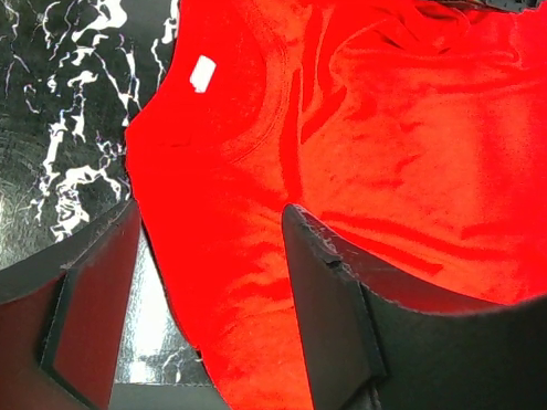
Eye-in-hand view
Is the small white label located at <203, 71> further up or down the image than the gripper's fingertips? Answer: Up.
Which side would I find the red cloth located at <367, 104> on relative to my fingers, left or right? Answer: Right.
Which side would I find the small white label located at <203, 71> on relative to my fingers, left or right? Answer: Left.
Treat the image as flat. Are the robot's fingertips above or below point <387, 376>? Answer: Above.
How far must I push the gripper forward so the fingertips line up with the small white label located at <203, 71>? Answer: Around 8.5 in.
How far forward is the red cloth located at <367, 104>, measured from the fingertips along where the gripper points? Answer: Around 9.2 in.
